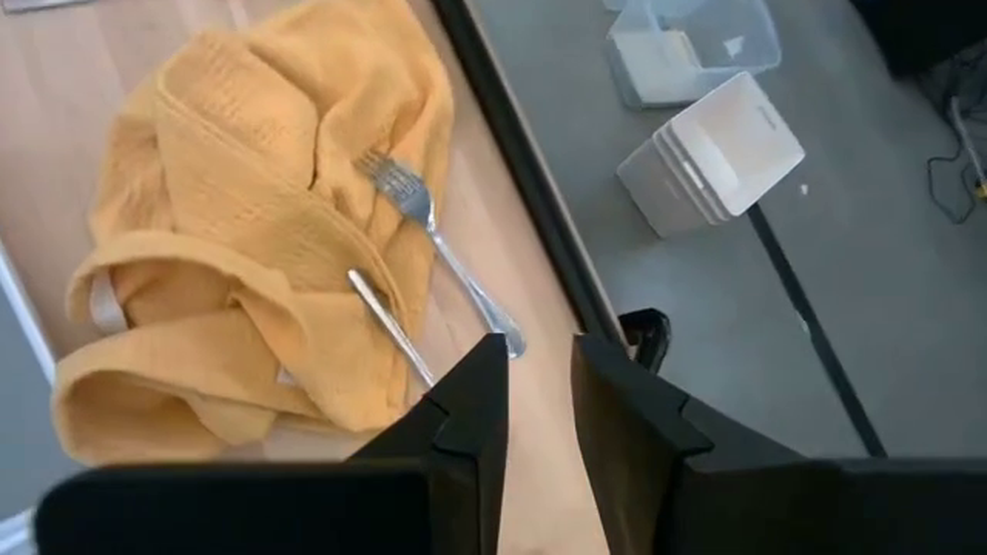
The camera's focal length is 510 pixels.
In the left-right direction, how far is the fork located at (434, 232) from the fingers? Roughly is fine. Something like 0.05 metres left.
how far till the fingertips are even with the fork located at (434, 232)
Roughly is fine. About 0.27 metres.
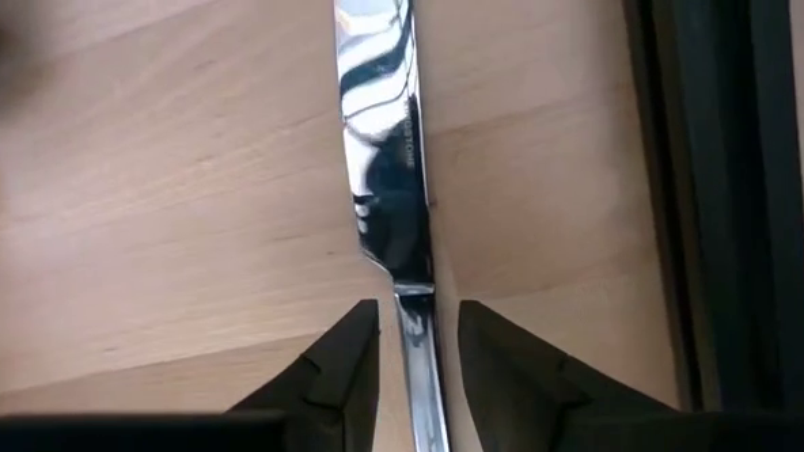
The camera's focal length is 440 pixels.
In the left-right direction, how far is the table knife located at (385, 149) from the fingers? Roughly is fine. Something like 0.01 metres left.
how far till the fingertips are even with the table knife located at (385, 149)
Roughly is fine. About 0.02 metres.
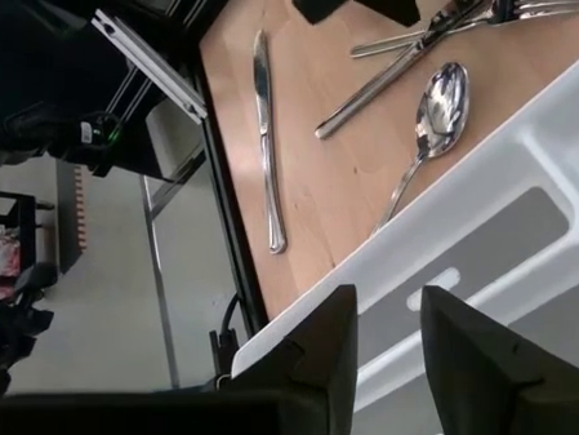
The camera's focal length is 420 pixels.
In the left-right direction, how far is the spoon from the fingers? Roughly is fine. Something like 0.04 metres right.
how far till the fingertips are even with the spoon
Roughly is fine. About 0.19 metres.
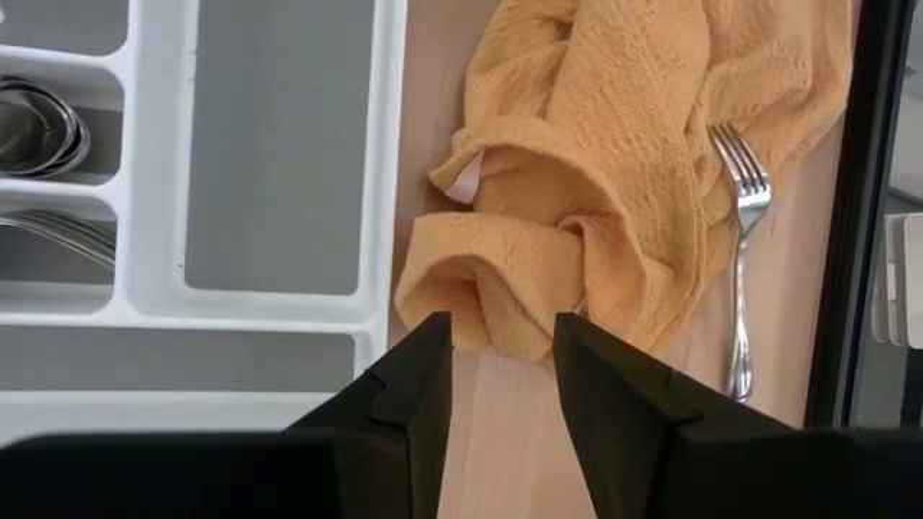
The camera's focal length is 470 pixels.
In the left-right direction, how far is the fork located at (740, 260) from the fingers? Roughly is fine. Something like 0.18 metres right.
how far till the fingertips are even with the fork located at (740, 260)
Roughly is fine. About 0.20 metres.
